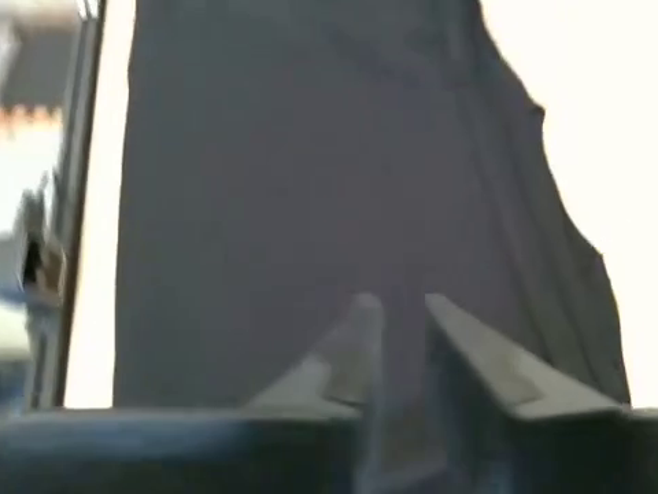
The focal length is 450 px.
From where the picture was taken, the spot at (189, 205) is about 0.390m away.
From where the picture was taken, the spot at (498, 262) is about 0.360m away.
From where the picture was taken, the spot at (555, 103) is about 0.434m away.
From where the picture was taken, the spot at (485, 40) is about 0.451m away.
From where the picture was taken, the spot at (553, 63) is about 0.457m away.
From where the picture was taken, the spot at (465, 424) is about 0.080m away.
